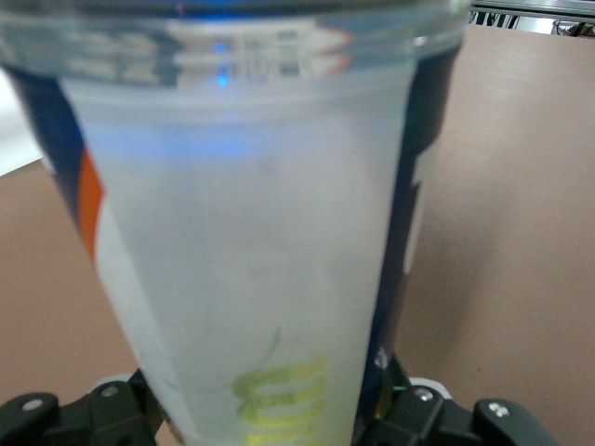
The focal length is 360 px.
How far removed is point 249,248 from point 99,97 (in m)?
0.040

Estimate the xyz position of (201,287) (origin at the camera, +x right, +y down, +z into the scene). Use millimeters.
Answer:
(-21, 13, 76)

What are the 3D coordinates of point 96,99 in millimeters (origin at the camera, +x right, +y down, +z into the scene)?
(-38, -24, 67)

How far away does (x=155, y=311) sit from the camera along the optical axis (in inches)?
3.22

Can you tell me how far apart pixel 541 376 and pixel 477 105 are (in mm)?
453

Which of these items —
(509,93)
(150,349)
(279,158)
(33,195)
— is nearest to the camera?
(279,158)

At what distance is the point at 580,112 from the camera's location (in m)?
0.537

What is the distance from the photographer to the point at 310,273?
3.10 inches

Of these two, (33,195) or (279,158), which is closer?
(279,158)

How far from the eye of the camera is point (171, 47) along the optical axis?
0.065 meters

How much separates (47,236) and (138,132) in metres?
0.319

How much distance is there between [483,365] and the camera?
0.228 m

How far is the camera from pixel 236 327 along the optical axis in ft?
0.261

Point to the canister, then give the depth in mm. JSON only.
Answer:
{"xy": [251, 251], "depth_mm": 72}

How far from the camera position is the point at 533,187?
1.260ft

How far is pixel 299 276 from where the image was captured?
0.255 ft

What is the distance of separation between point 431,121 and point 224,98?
116 millimetres

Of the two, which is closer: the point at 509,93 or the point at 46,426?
the point at 46,426
